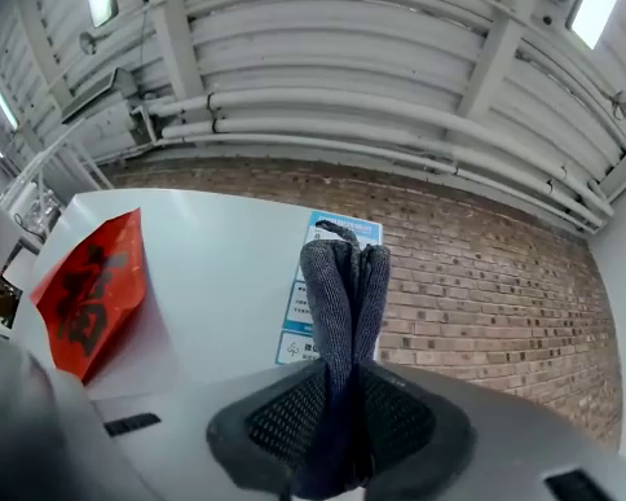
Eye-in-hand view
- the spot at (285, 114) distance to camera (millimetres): 1114
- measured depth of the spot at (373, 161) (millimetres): 1226
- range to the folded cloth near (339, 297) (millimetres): 105
